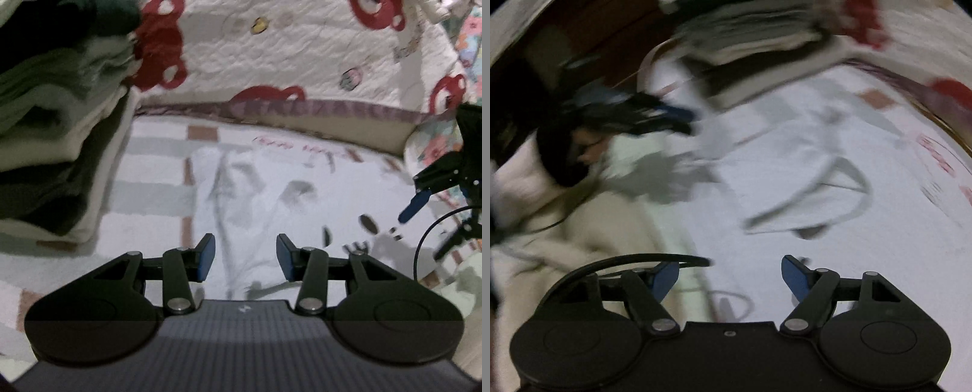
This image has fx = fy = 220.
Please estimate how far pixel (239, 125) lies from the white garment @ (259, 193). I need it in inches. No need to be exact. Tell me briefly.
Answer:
The 3D distance between pixel (239, 125) and the white garment @ (259, 193) comes to 10 inches.
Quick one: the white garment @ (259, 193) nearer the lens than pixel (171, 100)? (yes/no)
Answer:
Yes
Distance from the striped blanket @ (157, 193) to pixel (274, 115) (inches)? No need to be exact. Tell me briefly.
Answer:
distance from pixel (274, 115) to the striped blanket @ (157, 193) is roughly 15 inches
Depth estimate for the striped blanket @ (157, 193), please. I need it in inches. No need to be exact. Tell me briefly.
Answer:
The distance from the camera to the striped blanket @ (157, 193) is 13 inches.
